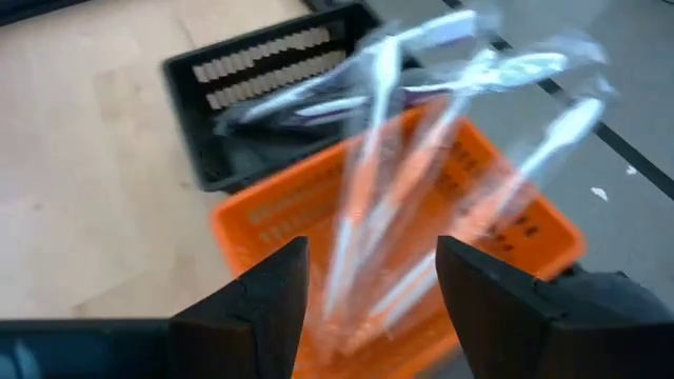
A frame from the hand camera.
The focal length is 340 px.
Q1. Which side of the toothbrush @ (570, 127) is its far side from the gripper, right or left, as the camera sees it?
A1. Right

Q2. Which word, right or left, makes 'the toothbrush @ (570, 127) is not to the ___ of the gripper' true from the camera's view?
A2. Left

